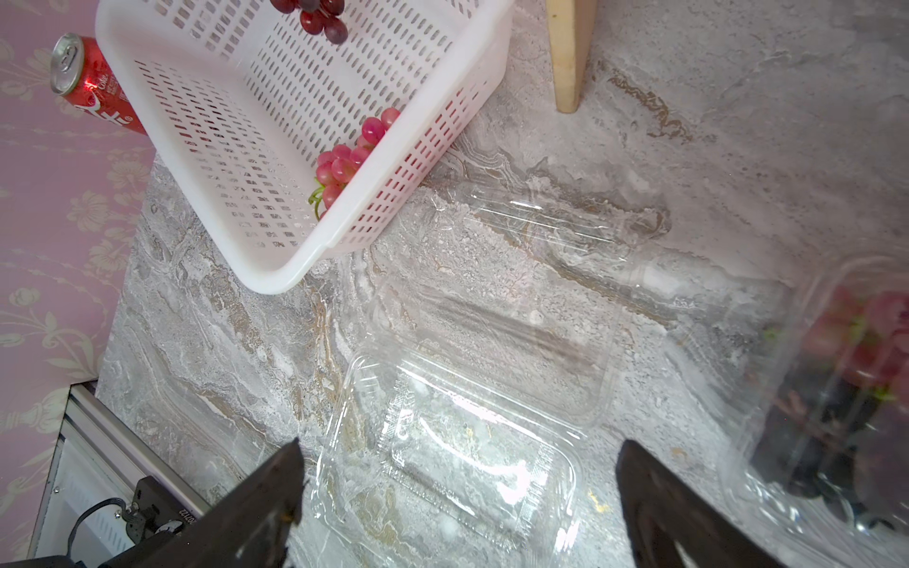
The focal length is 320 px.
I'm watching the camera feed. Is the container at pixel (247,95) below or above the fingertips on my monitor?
Above
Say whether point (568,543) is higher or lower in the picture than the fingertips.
Lower
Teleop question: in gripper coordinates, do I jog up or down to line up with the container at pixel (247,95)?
Up
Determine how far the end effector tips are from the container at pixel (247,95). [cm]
43.5 cm
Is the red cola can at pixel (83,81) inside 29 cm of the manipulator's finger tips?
No
